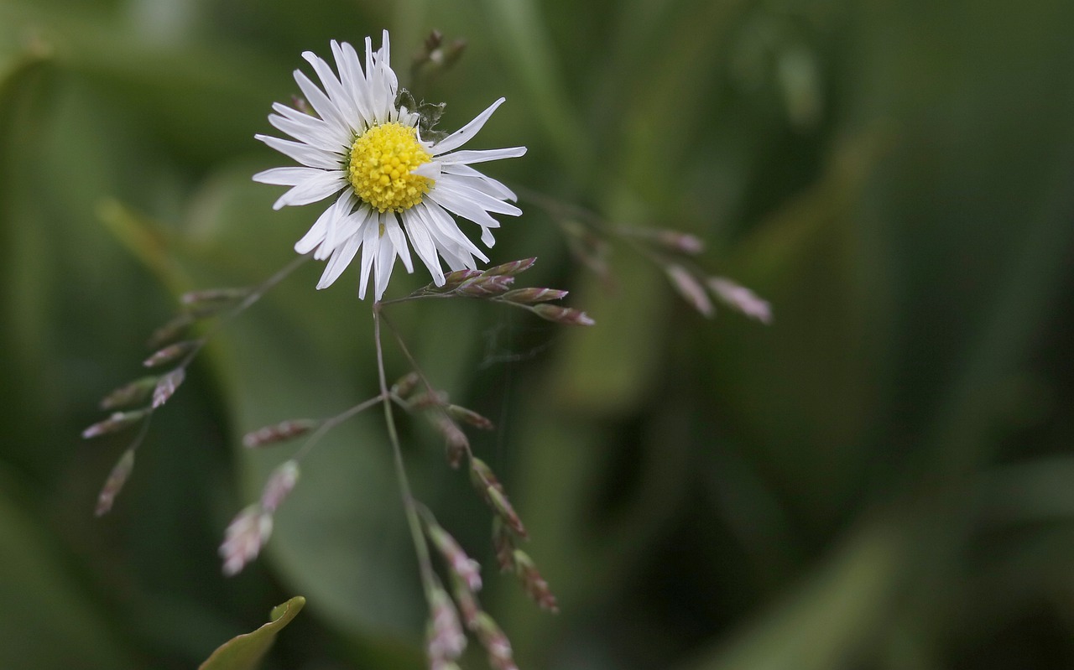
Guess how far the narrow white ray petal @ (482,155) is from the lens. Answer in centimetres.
About 9.9 cm.
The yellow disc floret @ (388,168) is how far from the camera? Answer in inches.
About 4.0 in.
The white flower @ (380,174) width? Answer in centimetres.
About 2.0 cm.
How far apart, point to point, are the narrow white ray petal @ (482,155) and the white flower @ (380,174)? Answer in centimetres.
About 0.9 cm.
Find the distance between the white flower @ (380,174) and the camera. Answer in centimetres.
About 10.2 cm.
